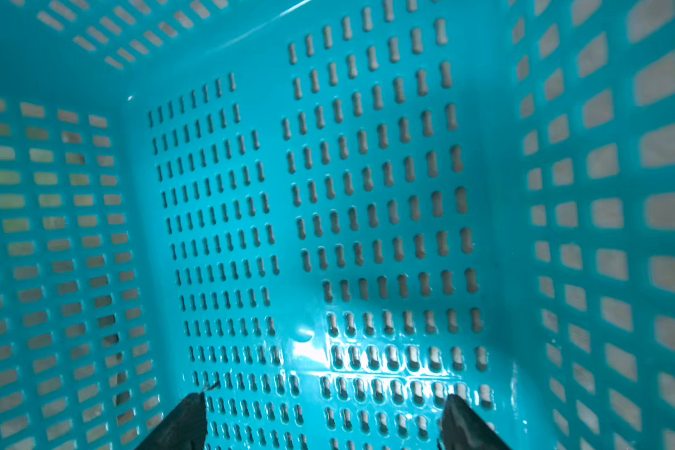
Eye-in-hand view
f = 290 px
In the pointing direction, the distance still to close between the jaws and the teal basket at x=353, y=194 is 6.6 cm.
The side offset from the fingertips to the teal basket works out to 0.9 cm to the right.
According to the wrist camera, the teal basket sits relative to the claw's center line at 4.3 cm up.
